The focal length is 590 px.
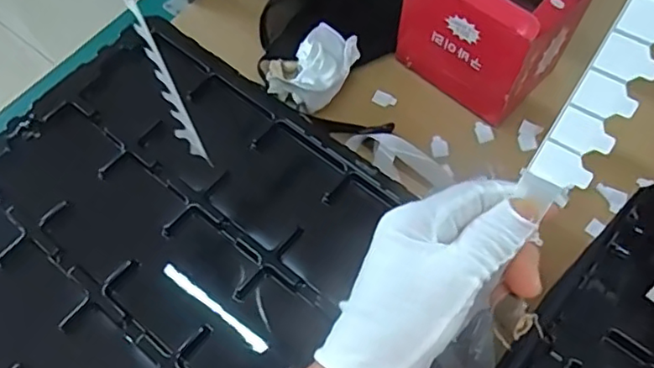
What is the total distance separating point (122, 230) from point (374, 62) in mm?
353

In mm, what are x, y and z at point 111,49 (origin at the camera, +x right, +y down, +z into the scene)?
(-199, -124, 547)

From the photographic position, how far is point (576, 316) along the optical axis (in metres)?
0.448

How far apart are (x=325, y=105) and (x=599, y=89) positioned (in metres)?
0.423

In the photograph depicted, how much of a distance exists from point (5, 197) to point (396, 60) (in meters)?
0.435

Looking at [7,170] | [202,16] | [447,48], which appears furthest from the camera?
[202,16]

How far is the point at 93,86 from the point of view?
1.759 feet

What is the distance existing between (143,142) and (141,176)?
3.0 cm

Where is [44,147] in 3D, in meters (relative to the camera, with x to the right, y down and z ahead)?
(-0.248, -0.032, 0.518)

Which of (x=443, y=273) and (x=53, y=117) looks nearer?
(x=443, y=273)

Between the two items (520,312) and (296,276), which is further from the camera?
(296,276)

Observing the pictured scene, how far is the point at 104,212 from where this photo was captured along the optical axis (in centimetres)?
50.3

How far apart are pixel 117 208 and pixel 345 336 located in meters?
0.293

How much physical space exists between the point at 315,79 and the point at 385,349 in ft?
1.385

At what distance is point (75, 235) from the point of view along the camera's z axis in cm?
49.2

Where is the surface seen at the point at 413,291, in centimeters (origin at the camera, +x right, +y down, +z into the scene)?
(4.1, 5.0, 27.9)

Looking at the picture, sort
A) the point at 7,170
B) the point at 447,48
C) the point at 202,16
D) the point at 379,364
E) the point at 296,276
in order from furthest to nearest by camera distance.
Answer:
the point at 202,16, the point at 447,48, the point at 7,170, the point at 296,276, the point at 379,364

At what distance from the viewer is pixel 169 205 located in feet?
1.686

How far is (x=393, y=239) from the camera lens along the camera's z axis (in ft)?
0.962

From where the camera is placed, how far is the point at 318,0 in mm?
761

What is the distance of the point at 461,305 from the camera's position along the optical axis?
276 mm

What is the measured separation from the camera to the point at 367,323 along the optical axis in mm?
285

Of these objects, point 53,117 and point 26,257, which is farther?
point 53,117
